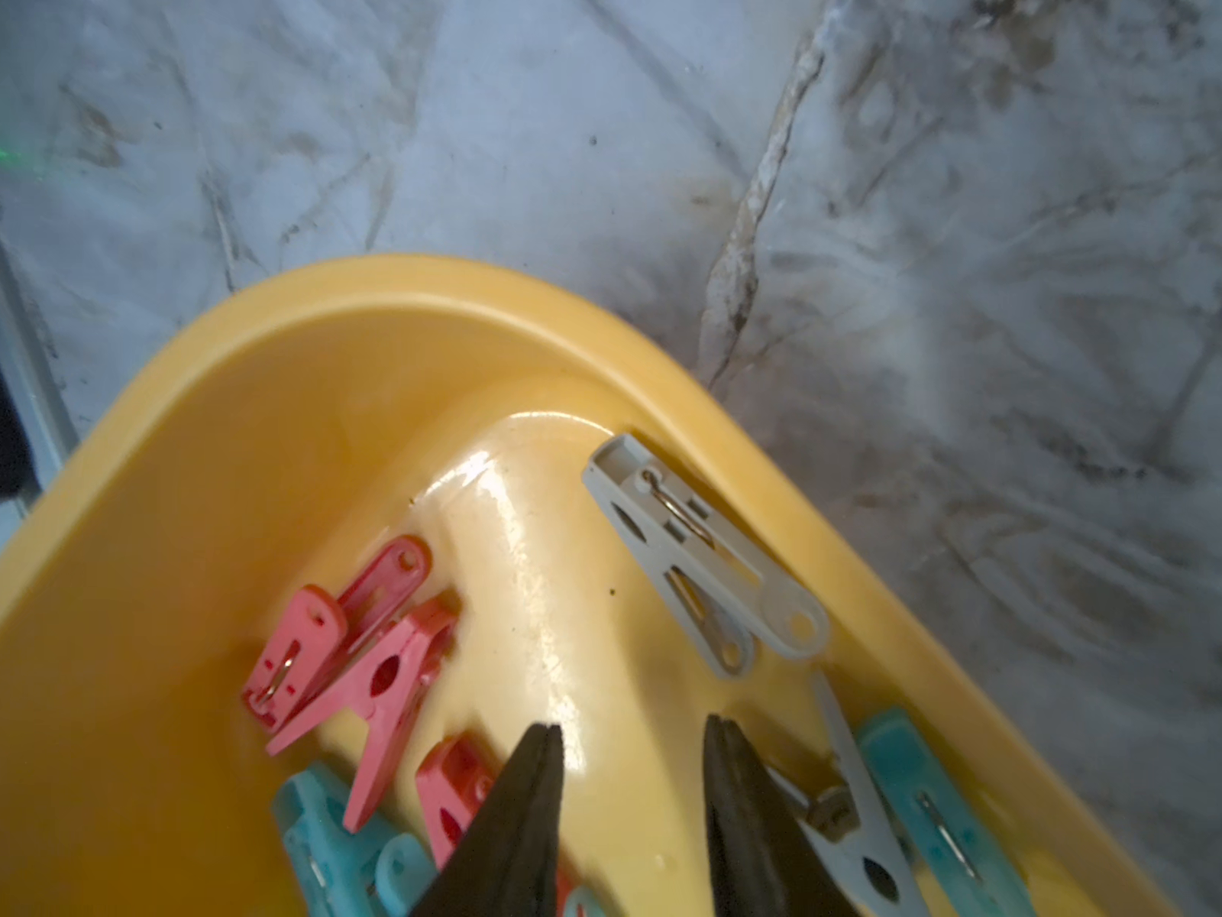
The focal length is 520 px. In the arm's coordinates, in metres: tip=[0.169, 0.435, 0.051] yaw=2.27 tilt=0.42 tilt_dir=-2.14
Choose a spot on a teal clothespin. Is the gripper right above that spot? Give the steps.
Teal clothespin: pixel (974, 870)
Spot straight below the gripper: (654, 673)
Offset right in the picture: about 0.066 m
Offset up in the picture: about -0.027 m
Picture right, in the arm's axes = (cos(yaw), sin(yaw)) = (cos(2.27), sin(2.27)) = (-0.644, 0.765)
Picture up, in the arm's axes = (-sin(yaw), cos(yaw)) = (-0.765, -0.644)
Move = offset right * picture right + offset up * picture up = 0.066 * (-0.644, 0.765) + (-0.027) * (-0.765, -0.644) = (-0.022, 0.068) m
Goal = tip + move = (0.169, 0.435) + (-0.022, 0.068) = (0.147, 0.503) m
Length of the move = sqrt((-0.022)^2 + 0.068^2) = 0.071 m
Lined up (within 0.02 m)? 0.071 >= 0.02, so no
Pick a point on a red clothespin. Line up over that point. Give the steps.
Red clothespin: pixel (321, 628)
Spot straight below the gripper: (654, 673)
Offset right in the picture: about -0.071 m
Offset up in the picture: about 0.014 m
Picture right, in the arm's axes = (cos(yaw), sin(yaw)) = (cos(2.27), sin(2.27)) = (-0.644, 0.765)
Picture up, in the arm's axes = (-sin(yaw), cos(yaw)) = (-0.765, -0.644)
Move = offset right * picture right + offset up * picture up = -0.071 * (-0.644, 0.765) + 0.014 * (-0.765, -0.644) = (0.035, -0.063) m
Goal = tip + move = (0.169, 0.435) + (0.035, -0.063) = (0.204, 0.372) m
Length of the move = sqrt(0.035^2 + (-0.063)^2) = 0.072 m
Lined up before the move (within 0.02 m)? 0.072 >= 0.02, so no
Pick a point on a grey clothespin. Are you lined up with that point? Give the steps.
Grey clothespin: pixel (699, 562)
Spot straight below the gripper: (654, 673)
Offset right in the picture: about 0.011 m
Offset up in the picture: about 0.030 m
Picture right, in the arm's axes = (cos(yaw), sin(yaw)) = (cos(2.27), sin(2.27)) = (-0.644, 0.765)
Picture up, in the arm's axes = (-sin(yaw), cos(yaw)) = (-0.765, -0.644)
Move = offset right * picture right + offset up * picture up = 0.011 * (-0.644, 0.765) + 0.030 * (-0.765, -0.644) = (-0.030, -0.011) m
Goal = tip + move = (0.169, 0.435) + (-0.030, -0.011) = (0.139, 0.424) m
Length of the move = sqrt((-0.030)^2 + (-0.011)^2) = 0.032 m
Lined up (within 0.02 m)? 0.032 >= 0.02, so no
